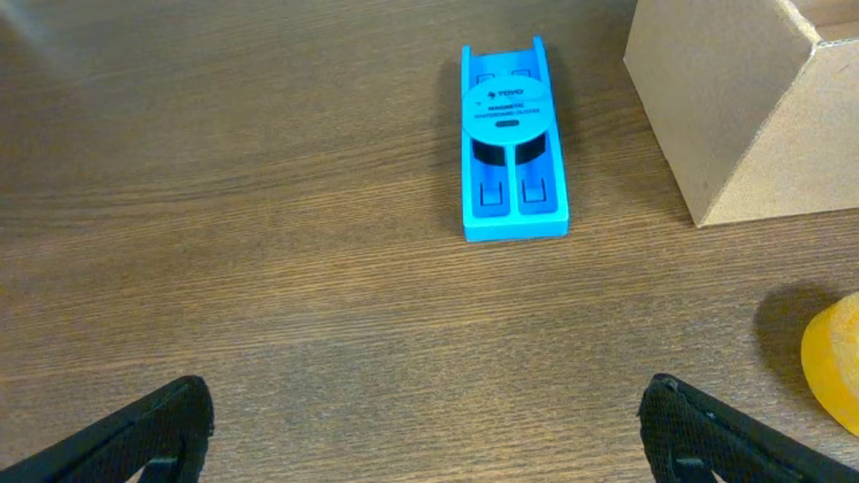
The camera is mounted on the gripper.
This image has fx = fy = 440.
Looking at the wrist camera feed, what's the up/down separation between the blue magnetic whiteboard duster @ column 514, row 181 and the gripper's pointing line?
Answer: 0.2 cm up
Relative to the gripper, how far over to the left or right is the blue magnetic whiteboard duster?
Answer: 4.3 cm to the right
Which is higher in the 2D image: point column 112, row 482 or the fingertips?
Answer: the fingertips
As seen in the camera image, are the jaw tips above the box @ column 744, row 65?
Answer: no
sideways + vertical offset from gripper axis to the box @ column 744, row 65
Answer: 12.0 cm to the right; 6.1 cm up
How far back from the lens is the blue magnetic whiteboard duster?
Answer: 22.3 cm
